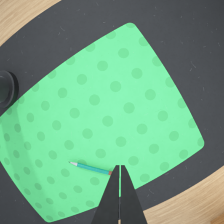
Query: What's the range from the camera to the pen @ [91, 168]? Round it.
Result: approx. 30 cm
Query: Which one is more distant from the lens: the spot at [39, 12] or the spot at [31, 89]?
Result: the spot at [39, 12]
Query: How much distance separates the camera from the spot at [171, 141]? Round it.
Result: approx. 29 cm
